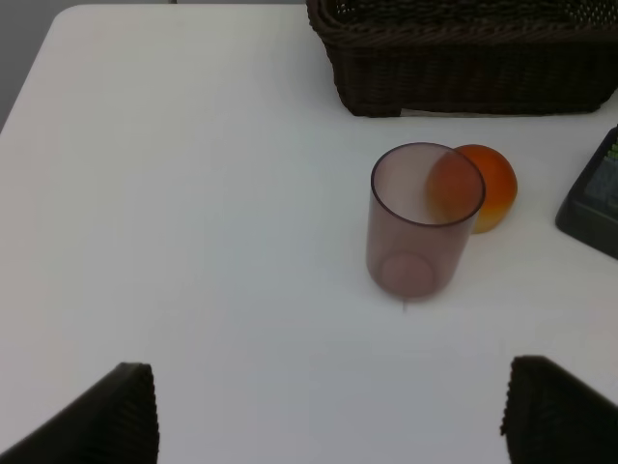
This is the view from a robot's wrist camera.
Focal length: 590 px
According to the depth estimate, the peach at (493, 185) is 0.439 m from the camera.
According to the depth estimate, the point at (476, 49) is 0.454 m from the camera.
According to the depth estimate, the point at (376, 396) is 0.387 m from the camera.
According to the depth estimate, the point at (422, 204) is 0.415 m from the camera.
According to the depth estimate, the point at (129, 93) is 0.560 m from the camera.
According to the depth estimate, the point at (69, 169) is 0.506 m from the camera.
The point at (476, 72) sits 0.477 m from the camera.
